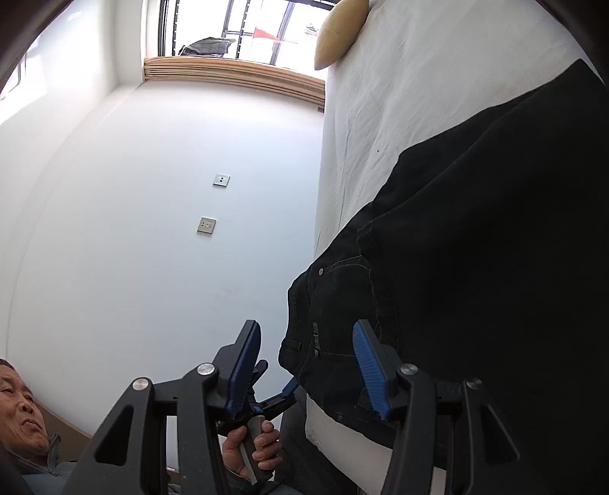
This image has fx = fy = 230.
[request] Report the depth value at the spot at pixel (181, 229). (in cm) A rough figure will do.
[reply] 118cm
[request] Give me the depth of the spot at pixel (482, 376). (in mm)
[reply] 102mm
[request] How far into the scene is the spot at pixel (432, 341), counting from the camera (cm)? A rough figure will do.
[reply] 15cm
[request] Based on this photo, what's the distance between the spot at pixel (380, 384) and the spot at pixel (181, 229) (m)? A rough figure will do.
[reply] 1.34m
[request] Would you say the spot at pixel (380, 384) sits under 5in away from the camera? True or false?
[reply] true
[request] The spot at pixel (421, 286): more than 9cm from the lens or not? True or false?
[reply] true
